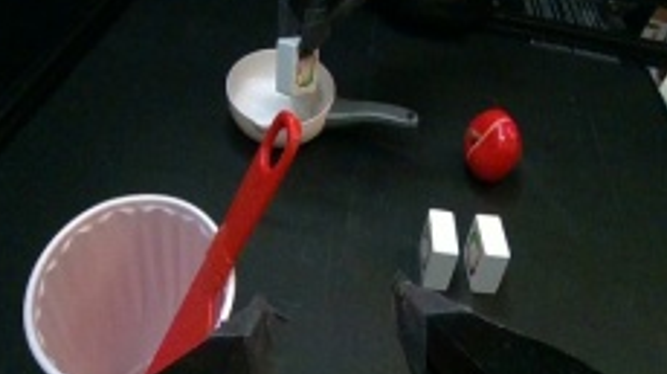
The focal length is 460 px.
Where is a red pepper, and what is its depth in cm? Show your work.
Position in the image: (491, 143)
Edges: (465, 144), (520, 144)
Apparent span = 520 − 465 = 55 px
Actual span ≈ 5.3 cm
Distance from the camera = focal length × actual span / apparent span = 460 × 5.3 / 55 = 44.3 cm
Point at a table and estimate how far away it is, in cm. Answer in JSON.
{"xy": [607, 242], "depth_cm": 45.0}
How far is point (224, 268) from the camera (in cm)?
19.7
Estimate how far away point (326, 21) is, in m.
0.417
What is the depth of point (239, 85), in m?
0.514
